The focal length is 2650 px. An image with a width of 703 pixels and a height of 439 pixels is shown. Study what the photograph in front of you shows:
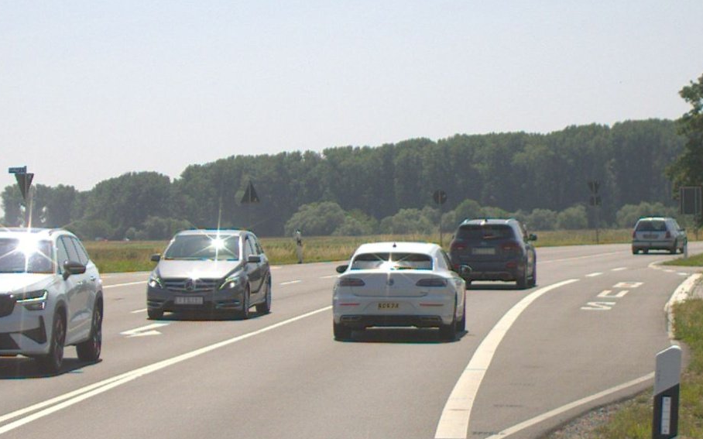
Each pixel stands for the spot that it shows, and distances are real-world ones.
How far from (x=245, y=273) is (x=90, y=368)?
16.3m

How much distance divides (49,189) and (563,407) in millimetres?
50655

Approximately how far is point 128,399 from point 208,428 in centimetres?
358

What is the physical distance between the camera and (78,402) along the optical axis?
24.8m

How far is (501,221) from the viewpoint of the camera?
208ft

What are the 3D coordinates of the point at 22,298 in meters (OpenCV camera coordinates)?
(-3.73, 0.89, 29.98)

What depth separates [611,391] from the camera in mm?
27334

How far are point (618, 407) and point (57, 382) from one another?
6136 mm

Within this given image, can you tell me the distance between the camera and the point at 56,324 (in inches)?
1185

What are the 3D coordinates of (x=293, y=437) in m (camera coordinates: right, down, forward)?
(-0.46, 1.73, 21.14)

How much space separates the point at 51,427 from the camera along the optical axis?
72.1 feet

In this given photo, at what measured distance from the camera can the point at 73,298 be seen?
3031cm

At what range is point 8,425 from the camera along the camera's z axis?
22.1 metres

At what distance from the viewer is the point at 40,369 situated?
3074 centimetres

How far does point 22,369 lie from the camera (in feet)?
101

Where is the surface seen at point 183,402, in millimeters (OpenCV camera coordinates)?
(-1588, 1714, 24927)

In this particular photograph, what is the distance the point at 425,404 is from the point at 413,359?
833 cm

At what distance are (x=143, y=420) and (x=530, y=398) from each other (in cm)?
498
